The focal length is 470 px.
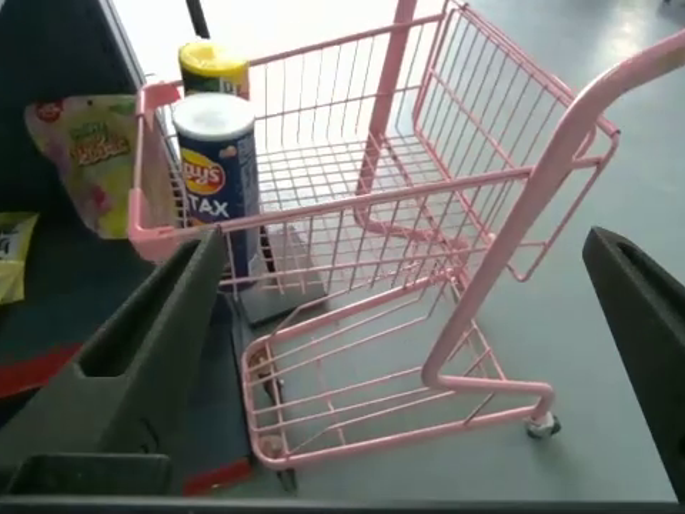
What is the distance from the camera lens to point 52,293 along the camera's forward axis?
0.671 metres

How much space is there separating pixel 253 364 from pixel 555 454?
0.702 meters

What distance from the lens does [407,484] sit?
3.232ft

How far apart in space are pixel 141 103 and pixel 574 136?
48.7 cm

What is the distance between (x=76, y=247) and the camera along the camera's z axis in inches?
28.59

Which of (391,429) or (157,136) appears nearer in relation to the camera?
(157,136)

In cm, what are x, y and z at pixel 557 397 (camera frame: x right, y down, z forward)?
(51.4, 33.8, 109.3)

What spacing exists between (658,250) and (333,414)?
3.610 ft

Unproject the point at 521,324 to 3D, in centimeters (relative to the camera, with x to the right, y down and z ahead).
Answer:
(47.5, 18.1, 122.0)

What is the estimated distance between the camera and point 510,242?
47.5cm

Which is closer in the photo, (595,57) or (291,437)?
(291,437)

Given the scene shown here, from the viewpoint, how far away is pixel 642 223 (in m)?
1.440

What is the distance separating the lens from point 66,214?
0.772m

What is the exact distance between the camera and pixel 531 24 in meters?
2.464

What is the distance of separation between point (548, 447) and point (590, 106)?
891 mm

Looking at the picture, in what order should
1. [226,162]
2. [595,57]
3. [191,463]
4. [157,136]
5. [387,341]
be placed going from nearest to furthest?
[226,162] → [157,136] → [191,463] → [387,341] → [595,57]

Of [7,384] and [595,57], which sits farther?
[595,57]

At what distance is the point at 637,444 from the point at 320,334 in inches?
30.72

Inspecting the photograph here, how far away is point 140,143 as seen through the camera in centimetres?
52.3

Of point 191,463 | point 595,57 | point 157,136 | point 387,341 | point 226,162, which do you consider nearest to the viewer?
point 226,162

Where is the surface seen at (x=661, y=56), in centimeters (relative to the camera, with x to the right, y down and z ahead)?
(25.4, -16.0, 35.8)

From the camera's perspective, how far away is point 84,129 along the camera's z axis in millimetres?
657

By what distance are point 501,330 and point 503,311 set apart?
59mm
